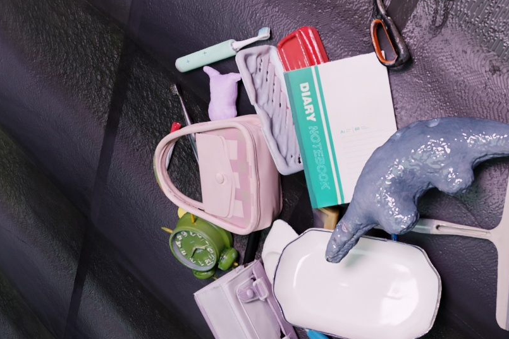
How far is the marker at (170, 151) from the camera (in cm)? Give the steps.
Opposite edges: (178, 122), (157, 181)
Real span across the view ≈ 12.6 cm
Apparent span = √((178 − 157)² + (181 − 122)²) = 63 px
Focal length ≈ 580 px
Depth = focal length × real span ÷ apparent span = 580 × 12.6 ÷ 63 = 116.0 cm
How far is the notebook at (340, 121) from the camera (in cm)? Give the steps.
Opposite edges: (320, 64), (349, 203)
Real span across the view ≈ 21.0 cm
Apparent span = √((349 − 320)² + (203 − 64)²) = 142 px
Depth = focal length × real span ÷ apparent span = 580 × 21.0 ÷ 142 = 85.8 cm
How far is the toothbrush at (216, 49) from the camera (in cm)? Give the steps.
Opposite edges: (176, 67), (270, 33)
Real span across the view ≈ 17.0 cm
Apparent span = √((270 − 176)² + (67 − 33)²) = 100 px
Depth = focal length × real span ÷ apparent span = 580 × 17.0 ÷ 100 = 98.6 cm
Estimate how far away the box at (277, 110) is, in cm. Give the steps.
Opposite edges: (253, 47), (302, 170)
Real span across the view ≈ 20.1 cm
Apparent span = √((302 − 253)² + (170 − 47)²) = 132 px
Depth = focal length × real span ÷ apparent span = 580 × 20.1 ÷ 132 = 88.3 cm
